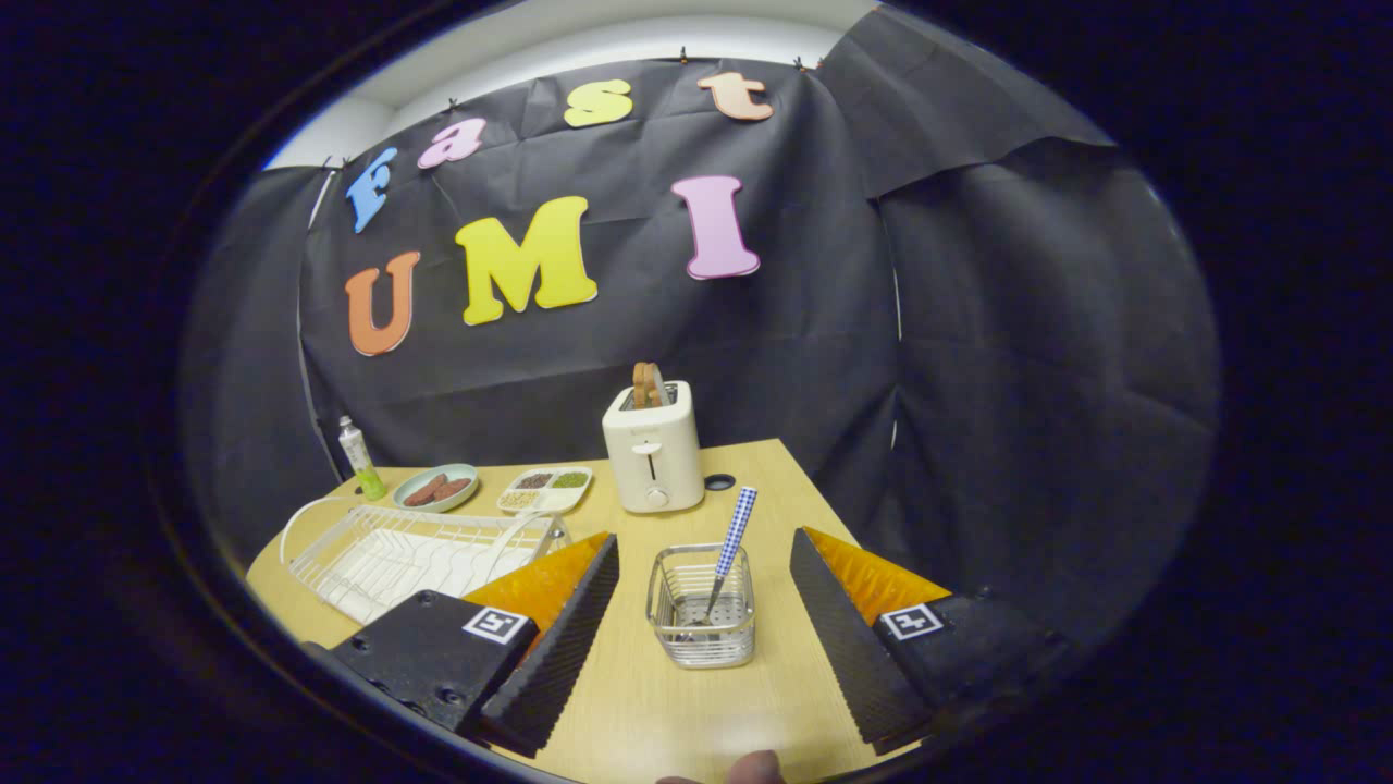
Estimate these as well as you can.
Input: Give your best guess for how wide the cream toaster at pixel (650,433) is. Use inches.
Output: Approximately 4.9 inches.
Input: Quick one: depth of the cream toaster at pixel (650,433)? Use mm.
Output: Approximately 450 millimetres.
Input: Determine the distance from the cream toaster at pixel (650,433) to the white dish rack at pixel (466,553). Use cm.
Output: Approximately 33.0 centimetres.
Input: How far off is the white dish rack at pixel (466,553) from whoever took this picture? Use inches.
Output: Approximately 13.5 inches.
